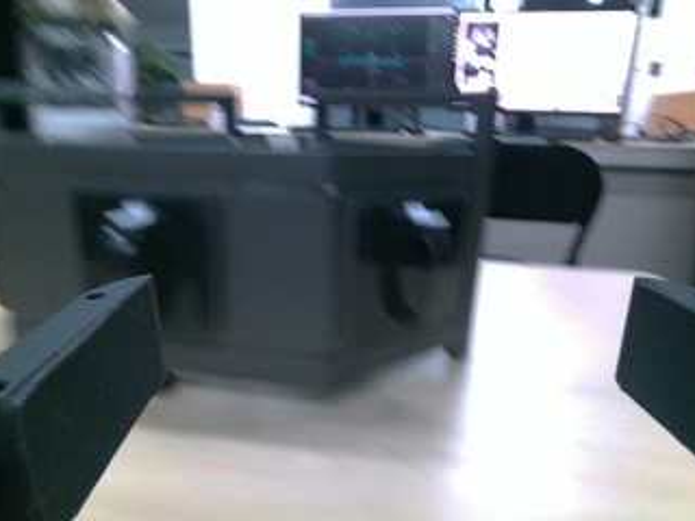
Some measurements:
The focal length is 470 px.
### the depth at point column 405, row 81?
About 1.901 m

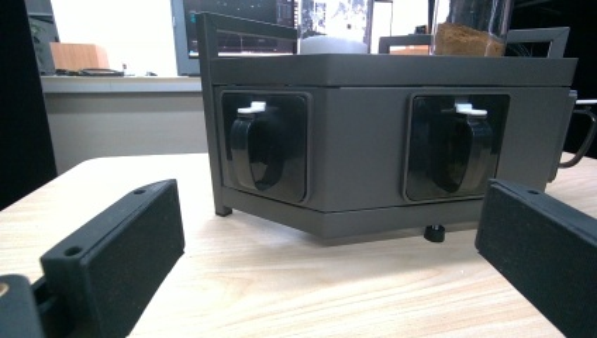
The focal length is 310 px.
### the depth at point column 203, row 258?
About 0.162 m

